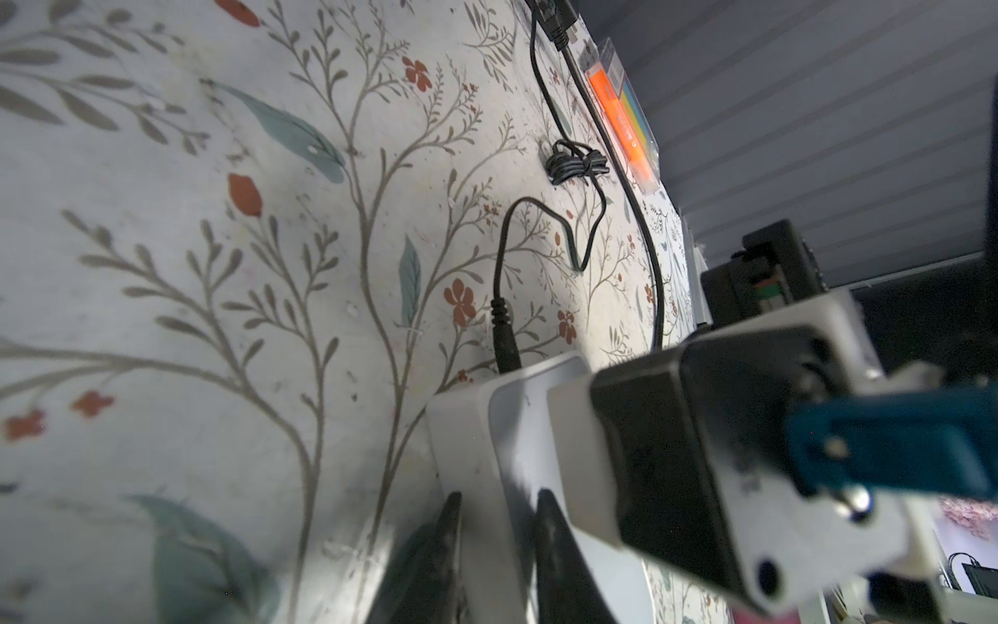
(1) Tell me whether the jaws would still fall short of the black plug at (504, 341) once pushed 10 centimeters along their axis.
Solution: no
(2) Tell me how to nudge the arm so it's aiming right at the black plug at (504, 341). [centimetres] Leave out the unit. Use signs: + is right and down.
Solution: +0.3, -1.9
